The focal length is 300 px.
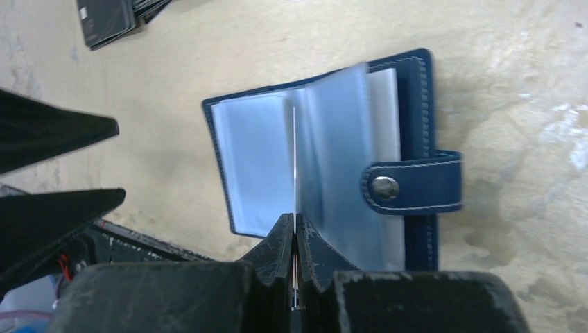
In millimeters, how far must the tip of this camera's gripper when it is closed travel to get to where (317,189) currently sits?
36

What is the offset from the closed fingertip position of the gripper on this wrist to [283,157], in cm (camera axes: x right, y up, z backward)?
(-0.8, 3.4, -3.5)

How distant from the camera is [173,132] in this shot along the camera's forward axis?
9.86 inches

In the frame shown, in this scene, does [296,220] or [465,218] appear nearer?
[296,220]

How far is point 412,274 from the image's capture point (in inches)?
1.31

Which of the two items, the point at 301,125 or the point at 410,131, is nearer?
the point at 410,131

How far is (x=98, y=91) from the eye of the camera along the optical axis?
0.296 m

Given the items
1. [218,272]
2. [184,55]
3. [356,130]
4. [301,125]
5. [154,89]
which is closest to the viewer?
[218,272]

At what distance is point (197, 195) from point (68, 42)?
221 millimetres

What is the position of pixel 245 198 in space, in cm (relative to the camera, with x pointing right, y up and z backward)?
(-3.8, -1.9, -20.9)

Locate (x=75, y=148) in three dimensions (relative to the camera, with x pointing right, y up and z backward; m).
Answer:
(-0.120, 0.012, -0.159)

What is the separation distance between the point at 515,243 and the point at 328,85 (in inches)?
4.66

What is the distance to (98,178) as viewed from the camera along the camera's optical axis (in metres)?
0.331

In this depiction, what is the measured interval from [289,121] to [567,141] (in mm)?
131

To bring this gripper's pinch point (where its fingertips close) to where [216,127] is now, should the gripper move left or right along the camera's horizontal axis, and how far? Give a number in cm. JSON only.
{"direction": "left", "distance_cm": 5.6}

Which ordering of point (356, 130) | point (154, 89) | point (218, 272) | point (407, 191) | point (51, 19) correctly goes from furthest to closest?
point (51, 19) > point (154, 89) > point (356, 130) > point (407, 191) > point (218, 272)

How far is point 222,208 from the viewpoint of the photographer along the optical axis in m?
0.239

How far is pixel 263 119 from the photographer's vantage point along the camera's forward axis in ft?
0.604

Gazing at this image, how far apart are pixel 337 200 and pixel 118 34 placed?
0.764ft

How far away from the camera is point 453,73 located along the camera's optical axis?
0.463 ft

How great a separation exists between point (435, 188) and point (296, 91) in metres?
0.095

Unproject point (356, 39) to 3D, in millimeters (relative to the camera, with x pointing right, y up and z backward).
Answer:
(30, 70, -160)

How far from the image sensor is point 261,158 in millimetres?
193

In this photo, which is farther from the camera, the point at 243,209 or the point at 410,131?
the point at 243,209

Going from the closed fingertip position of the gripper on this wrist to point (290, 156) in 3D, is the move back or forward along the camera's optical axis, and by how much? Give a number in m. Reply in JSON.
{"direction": "forward", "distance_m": 0.032}

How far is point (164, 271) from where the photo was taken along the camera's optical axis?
0.033 m
